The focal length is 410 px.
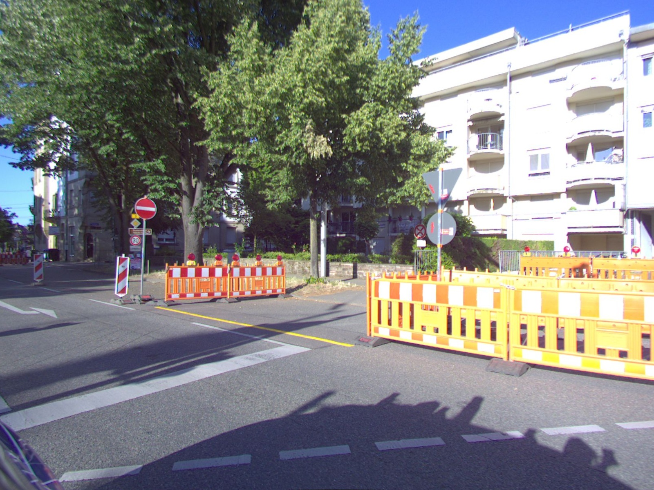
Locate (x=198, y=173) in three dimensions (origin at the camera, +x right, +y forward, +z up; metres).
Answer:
(-6.27, 20.14, 3.40)

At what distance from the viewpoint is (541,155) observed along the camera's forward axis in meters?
25.2

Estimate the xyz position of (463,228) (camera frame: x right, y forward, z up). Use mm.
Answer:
(8735, 25824, 1002)

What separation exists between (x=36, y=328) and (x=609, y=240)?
3014 cm

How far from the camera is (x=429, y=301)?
5862 mm

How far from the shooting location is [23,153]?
25915 millimetres

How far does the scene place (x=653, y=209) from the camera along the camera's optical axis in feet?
68.7

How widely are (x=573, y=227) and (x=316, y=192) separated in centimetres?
1672

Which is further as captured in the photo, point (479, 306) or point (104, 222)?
point (104, 222)

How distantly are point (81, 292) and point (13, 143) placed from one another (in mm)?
12959

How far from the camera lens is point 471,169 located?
2883cm

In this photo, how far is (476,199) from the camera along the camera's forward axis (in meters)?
28.8

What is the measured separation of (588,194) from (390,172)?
1770 centimetres

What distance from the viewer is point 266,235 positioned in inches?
1469

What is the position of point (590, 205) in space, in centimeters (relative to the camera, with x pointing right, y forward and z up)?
(1483, 2253, 215)

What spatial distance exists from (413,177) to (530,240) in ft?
46.6

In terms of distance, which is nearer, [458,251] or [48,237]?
[458,251]

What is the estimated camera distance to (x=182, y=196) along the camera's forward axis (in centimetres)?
2183

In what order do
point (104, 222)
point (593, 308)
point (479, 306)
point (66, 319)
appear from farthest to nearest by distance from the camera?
point (104, 222) > point (66, 319) > point (479, 306) > point (593, 308)

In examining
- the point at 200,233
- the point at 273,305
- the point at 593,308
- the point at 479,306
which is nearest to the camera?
the point at 593,308

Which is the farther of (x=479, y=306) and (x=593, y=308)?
(x=479, y=306)

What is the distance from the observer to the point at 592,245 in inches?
1050

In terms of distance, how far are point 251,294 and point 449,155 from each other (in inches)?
287
